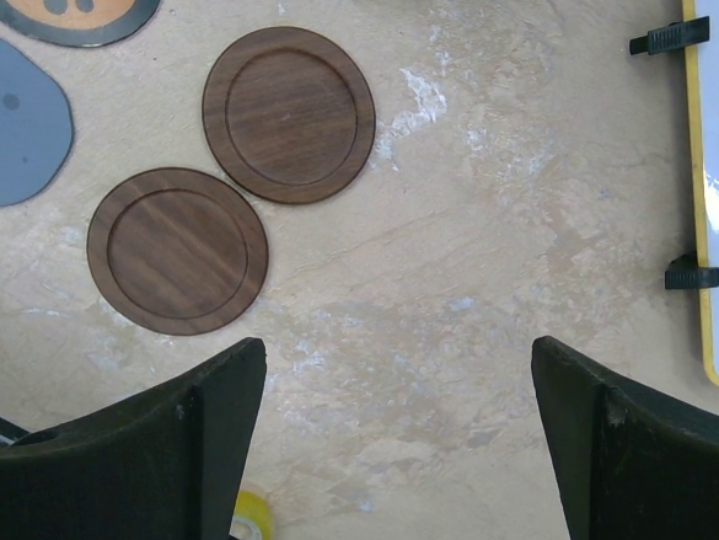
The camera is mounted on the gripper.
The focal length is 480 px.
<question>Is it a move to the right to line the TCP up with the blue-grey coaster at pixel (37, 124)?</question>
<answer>No.</answer>
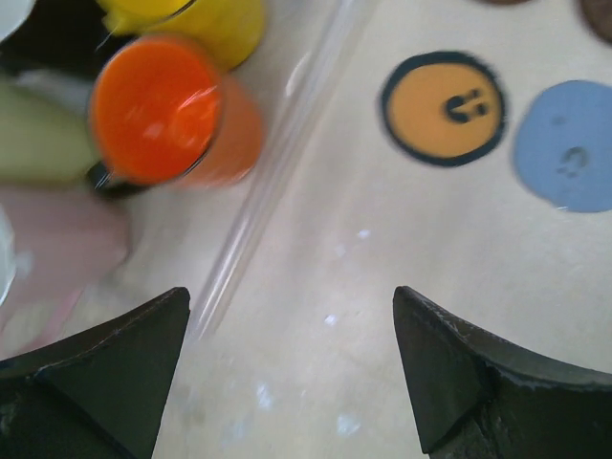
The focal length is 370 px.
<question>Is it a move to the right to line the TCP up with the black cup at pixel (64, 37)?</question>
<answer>No.</answer>
